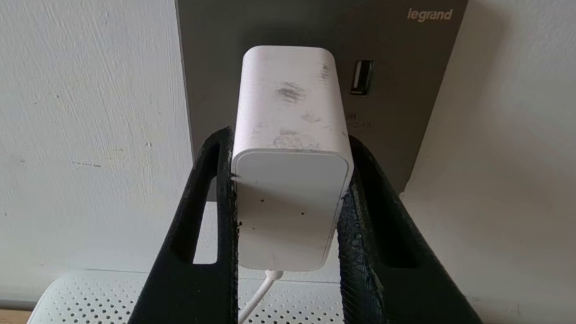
At full length, the white adapter measures close to 7 centimeters.
Width-wise, the white adapter comes in at 3 centimeters.
Looking through the camera, the white adapter is about 10 centimeters away.
Straight-line distance, the dark grey wall socket located at <384, 27> to the white adapter located at <293, 156>: 6 centimeters.
In this image, the depth of the dark grey wall socket is roughly 13 centimeters.
